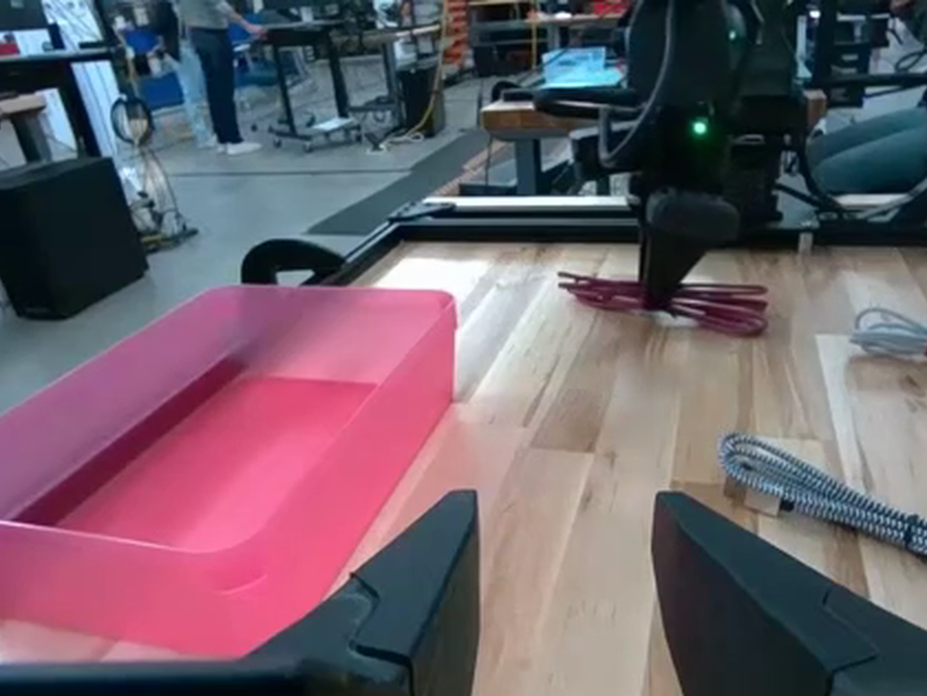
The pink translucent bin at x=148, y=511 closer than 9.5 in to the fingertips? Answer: no
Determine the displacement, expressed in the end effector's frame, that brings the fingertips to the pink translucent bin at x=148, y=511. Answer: 8.2 in to the left, 5.0 in down, 9.4 in forward
